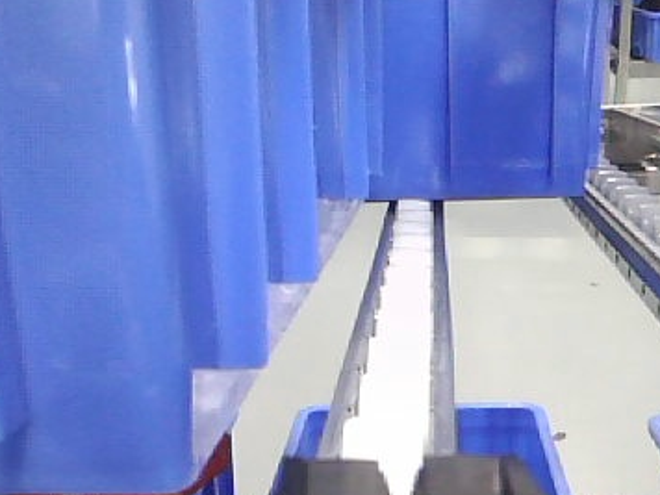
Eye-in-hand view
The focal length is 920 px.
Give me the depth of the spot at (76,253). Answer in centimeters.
19.8

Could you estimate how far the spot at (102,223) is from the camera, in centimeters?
19.6

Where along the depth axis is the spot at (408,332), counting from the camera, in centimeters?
41.5

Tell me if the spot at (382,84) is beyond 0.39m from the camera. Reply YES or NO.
YES

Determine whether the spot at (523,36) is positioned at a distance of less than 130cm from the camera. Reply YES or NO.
YES

